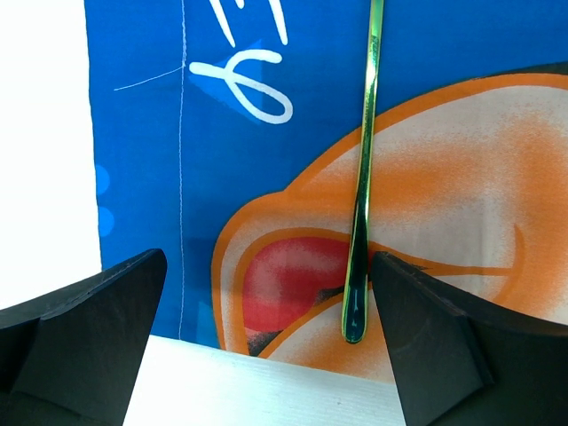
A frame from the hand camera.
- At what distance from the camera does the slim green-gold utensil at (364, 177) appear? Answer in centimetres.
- 14.0 centimetres
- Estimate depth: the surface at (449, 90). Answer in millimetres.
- 126 millimetres
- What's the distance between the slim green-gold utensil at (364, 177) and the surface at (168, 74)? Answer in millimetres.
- 93 millimetres
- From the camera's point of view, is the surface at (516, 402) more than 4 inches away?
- no
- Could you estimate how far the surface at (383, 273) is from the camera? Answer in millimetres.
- 132 millimetres
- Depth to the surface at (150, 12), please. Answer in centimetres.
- 14.1 centimetres
